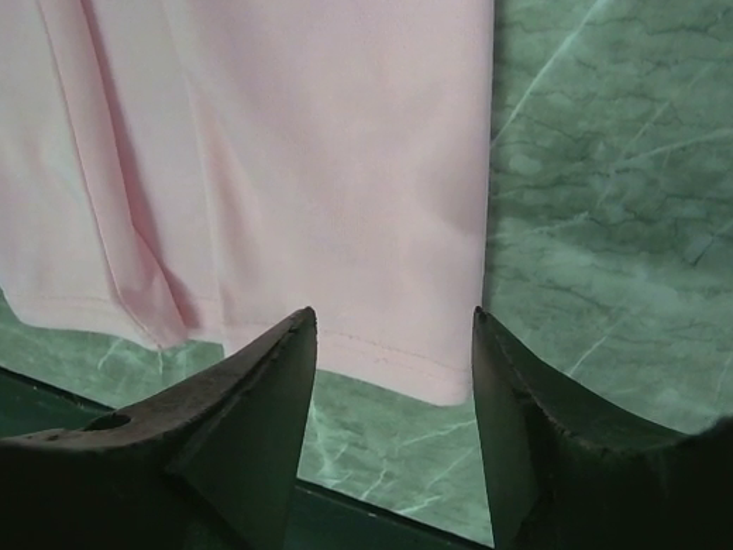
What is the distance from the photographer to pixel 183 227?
240 millimetres

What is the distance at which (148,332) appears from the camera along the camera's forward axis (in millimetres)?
252

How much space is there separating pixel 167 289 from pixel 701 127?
0.722 feet

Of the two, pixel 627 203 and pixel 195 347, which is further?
pixel 195 347

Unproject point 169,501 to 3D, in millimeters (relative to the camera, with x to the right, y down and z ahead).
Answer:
(-22, 26, 65)

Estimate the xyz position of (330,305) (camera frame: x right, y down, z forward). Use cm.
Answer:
(-1.5, 1.2, 23.3)

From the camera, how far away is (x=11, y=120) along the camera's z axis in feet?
0.793

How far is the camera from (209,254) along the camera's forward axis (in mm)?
244

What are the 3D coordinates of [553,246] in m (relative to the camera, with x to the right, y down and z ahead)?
(0.064, -0.010, 0.186)

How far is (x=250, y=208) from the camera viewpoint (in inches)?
8.76

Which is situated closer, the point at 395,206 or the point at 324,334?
the point at 395,206

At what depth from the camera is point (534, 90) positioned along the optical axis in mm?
162

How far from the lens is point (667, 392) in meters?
0.201

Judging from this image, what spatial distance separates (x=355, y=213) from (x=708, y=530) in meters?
0.178

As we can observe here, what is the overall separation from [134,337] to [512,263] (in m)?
0.176

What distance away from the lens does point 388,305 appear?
0.732 feet

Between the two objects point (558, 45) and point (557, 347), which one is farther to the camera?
point (557, 347)

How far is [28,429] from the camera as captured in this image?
0.374 meters

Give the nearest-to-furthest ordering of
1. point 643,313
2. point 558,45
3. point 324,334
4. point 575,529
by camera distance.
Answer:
point 575,529 → point 558,45 → point 643,313 → point 324,334

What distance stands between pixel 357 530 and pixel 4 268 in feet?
0.747

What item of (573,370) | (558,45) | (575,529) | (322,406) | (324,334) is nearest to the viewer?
(575,529)

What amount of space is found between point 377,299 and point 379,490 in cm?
12.2

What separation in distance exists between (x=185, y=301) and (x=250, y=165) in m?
0.084
